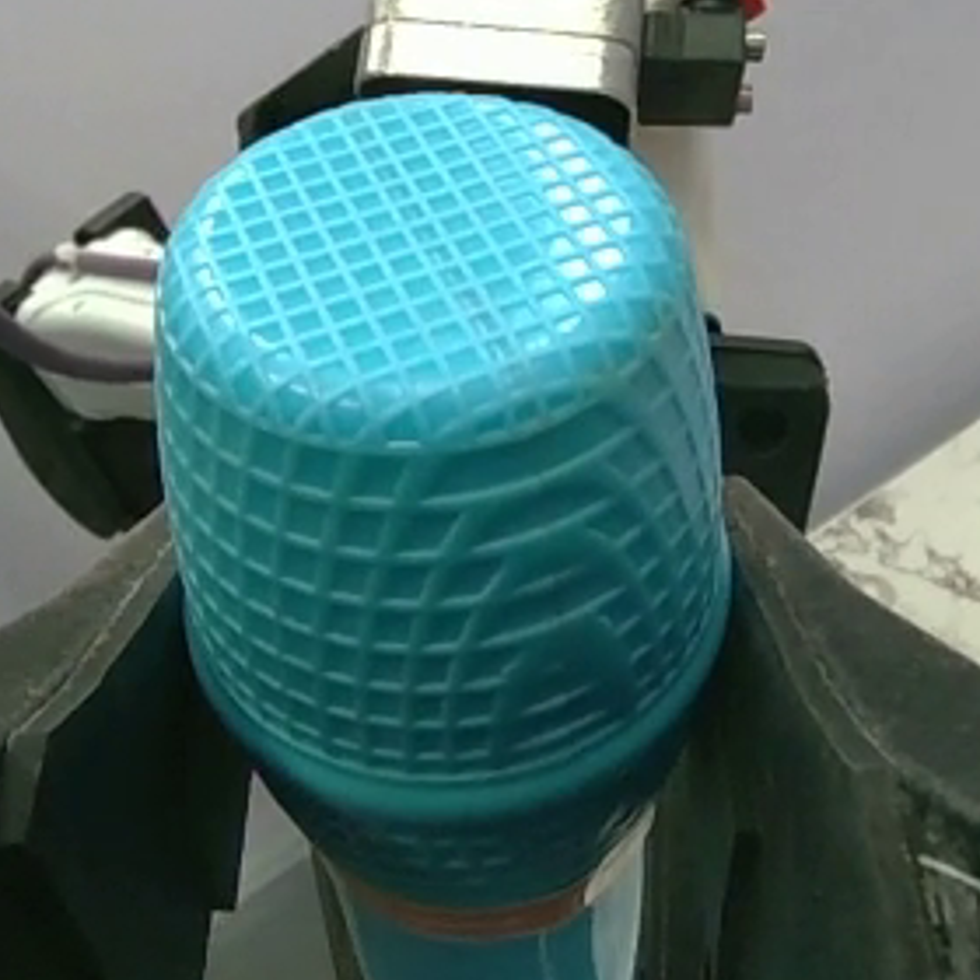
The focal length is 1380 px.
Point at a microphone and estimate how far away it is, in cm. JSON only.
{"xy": [439, 386], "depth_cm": 8.6}
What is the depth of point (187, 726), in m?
0.105
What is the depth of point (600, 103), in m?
0.203
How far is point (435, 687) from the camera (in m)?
0.095
